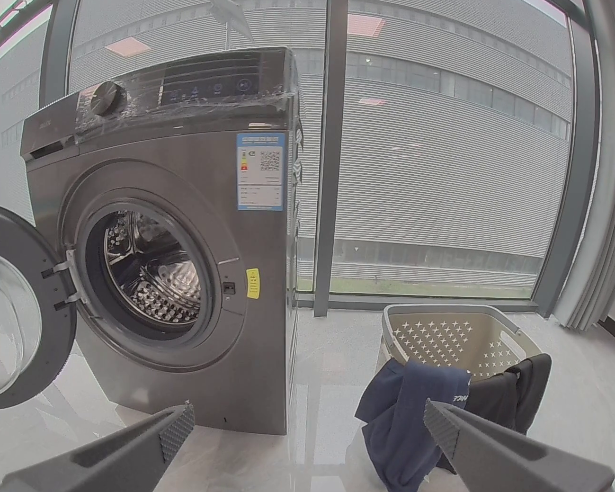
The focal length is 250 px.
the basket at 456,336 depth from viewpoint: 63 centimeters.
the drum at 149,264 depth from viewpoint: 71 centimeters.
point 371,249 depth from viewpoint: 124 centimeters.
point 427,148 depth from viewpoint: 108 centimeters.
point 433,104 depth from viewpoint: 101 centimeters.
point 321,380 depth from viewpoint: 78 centimeters.
